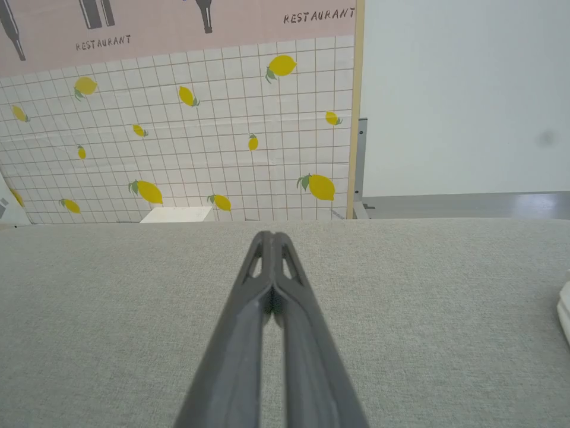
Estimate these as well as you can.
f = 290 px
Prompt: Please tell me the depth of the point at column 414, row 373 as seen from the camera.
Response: approximately 219mm

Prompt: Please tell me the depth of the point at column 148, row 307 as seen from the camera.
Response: approximately 287mm

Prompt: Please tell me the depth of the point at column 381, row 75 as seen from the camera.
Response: approximately 934mm

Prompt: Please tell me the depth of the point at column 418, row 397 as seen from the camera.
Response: approximately 204mm

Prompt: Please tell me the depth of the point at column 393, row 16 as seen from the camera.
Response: approximately 857mm

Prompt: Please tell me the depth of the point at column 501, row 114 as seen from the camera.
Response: approximately 962mm

